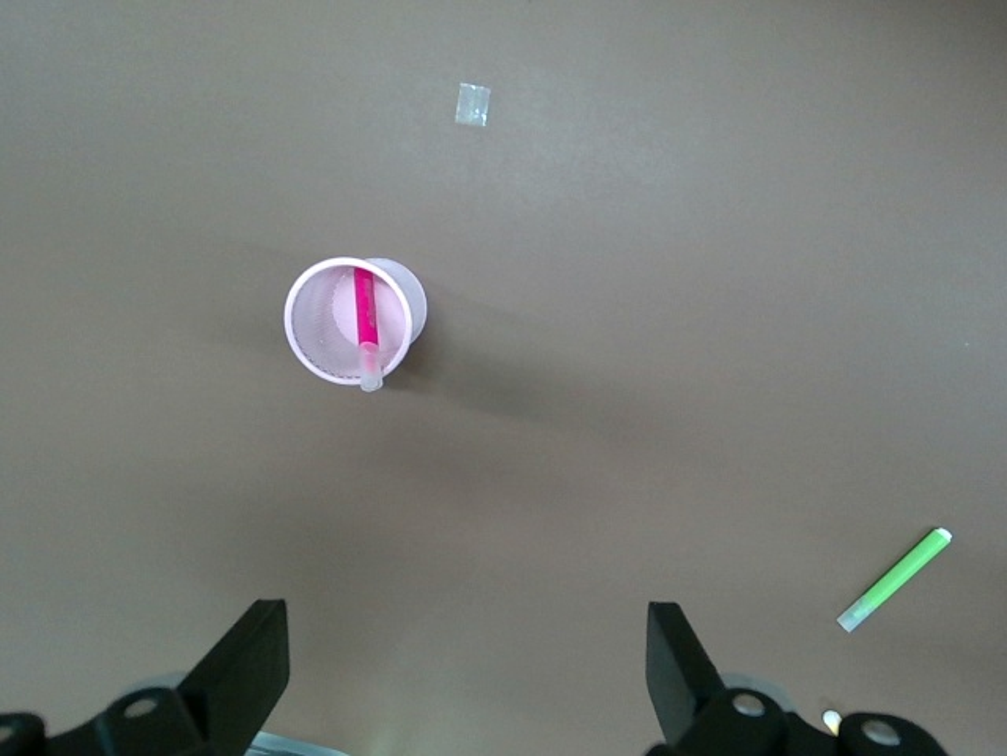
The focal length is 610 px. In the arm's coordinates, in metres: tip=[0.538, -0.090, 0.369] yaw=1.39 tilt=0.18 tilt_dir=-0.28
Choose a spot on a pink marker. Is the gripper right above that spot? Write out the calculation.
Pink marker: at (372, 381)
Where the gripper would land: (503, 341)
Error right in the picture ≈ -0.090 m
Error up in the picture ≈ -0.005 m
Picture right, in the arm's axes = (cos(yaw), sin(yaw)) = (cos(1.39), sin(1.39)) = (0.180, 0.984)
Picture up, in the arm's axes = (-sin(yaw), cos(yaw)) = (-0.984, 0.180)
Move = error right * picture right + error up * picture up = -0.090 * (0.180, 0.984) + (-0.005) * (-0.984, 0.180) = (-0.011, -0.089) m
Target = tip + move = (0.538, -0.090) + (-0.011, -0.089) = (0.527, -0.179) m
Distance to move = sqrt((-0.011)^2 + (-0.089)^2) = 0.090 m
Lined up (within 0.02 m)? 0.090 >= 0.02, so no
